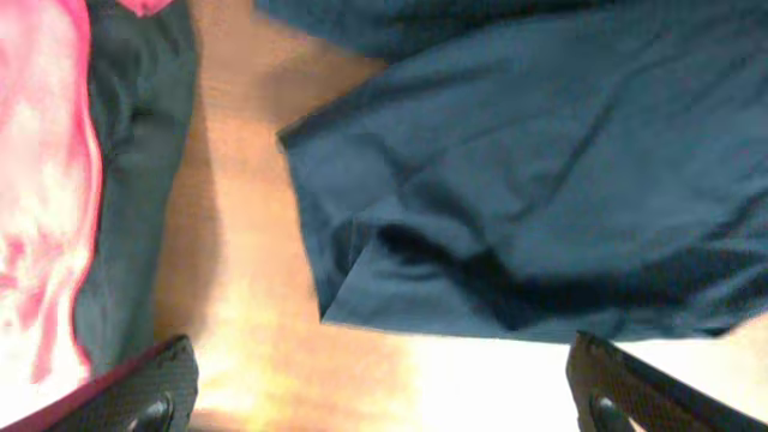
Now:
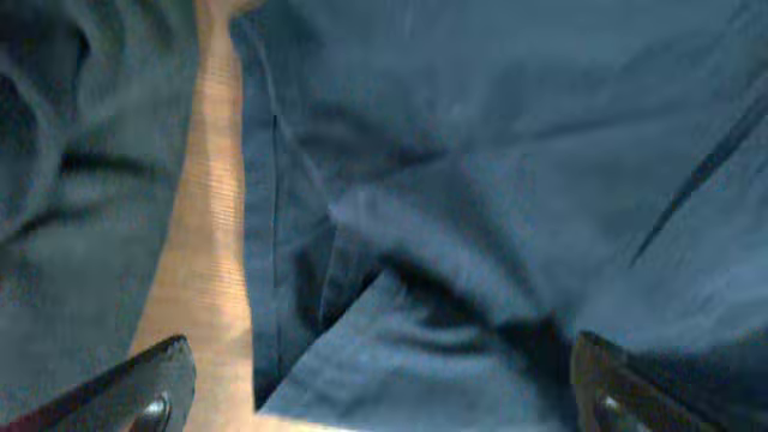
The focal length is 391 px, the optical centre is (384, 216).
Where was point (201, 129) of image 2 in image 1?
[199, 101]
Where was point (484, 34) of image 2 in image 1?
[364, 32]
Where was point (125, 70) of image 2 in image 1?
[157, 71]
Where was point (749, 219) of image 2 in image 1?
[601, 154]
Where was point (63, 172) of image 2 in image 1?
[130, 123]
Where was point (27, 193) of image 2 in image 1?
[115, 133]
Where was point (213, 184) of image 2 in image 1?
[207, 132]
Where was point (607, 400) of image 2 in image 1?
on the gripper
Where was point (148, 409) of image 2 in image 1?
on the gripper
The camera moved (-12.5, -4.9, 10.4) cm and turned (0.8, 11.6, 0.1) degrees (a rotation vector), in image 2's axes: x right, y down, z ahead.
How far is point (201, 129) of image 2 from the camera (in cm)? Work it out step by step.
Match in image 1: (199, 101)
Lens distortion: small
With the camera's turn undone = (199, 101) rotated by (-0.8, -11.6, -0.1) degrees = (91, 93)
Parallax in x = 91 - 201 = -110 px
Pixels from centre = 91 - 384 = -293 px
Depth = (focal length × move right - pixels from centre × move ahead) / parallax = (391 × (-12.5) - (-293) × 10.4) / (-110) = (-4887.5 - (-3047.2)) / (-110) = -1840.3 / (-110) = 16.7 cm
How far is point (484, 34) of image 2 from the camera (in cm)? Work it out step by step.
Match in image 1: (364, 32)
Lens distortion: small
With the camera's turn undone = (364, 32) rotated by (-0.8, -11.6, -0.1) degrees = (283, 33)
Parallax in x = 283 - 484 = -201 px
Pixels from centre = 283 - 384 = -101 px
Depth = (focal length × move right - pixels from centre × move ahead) / parallax = (391 × (-12.5) - (-101) × 10.4) / (-201) = (-4887.5 - (-1050.4)) / (-201) = -3837.1 / (-201) = 19.1 cm
